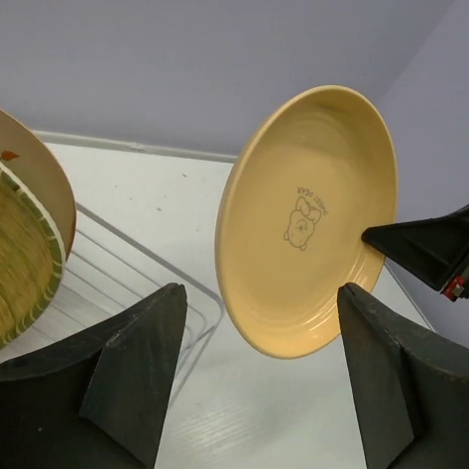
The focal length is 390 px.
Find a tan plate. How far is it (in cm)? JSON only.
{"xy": [311, 180], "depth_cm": 29.9}
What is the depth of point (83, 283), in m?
0.492
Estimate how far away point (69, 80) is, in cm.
60.0
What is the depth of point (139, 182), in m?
0.671
